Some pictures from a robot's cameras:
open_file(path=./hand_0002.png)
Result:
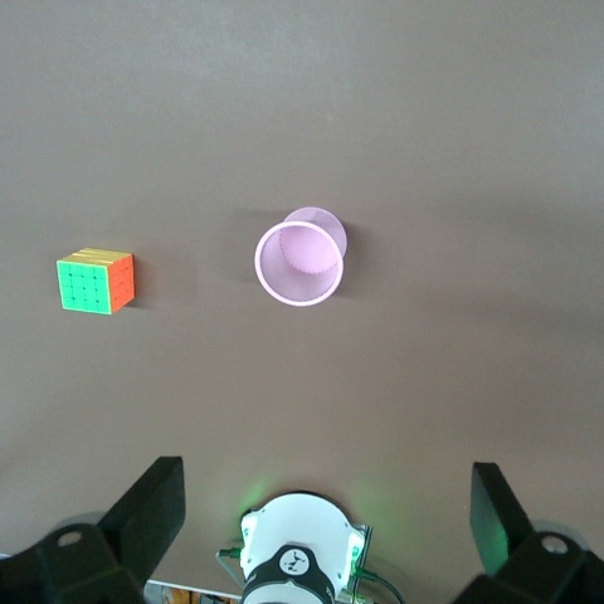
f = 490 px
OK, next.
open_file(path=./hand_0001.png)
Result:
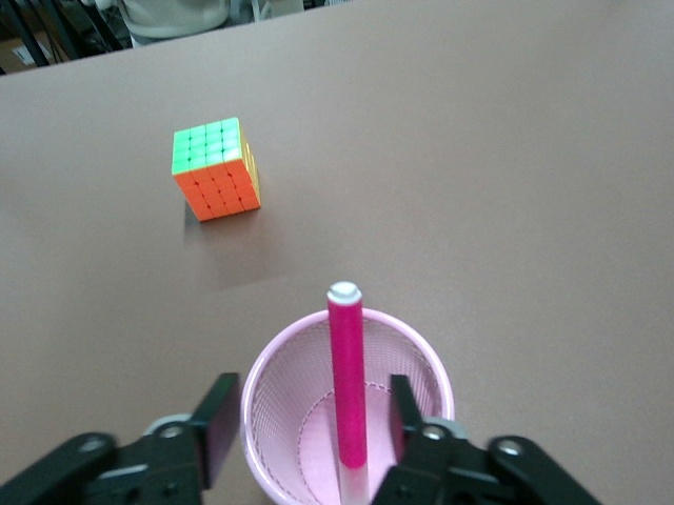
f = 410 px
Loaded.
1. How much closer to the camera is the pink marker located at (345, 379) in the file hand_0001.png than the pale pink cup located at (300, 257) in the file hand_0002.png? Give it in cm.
39.5 cm
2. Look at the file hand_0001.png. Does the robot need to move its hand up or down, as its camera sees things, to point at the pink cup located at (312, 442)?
Down
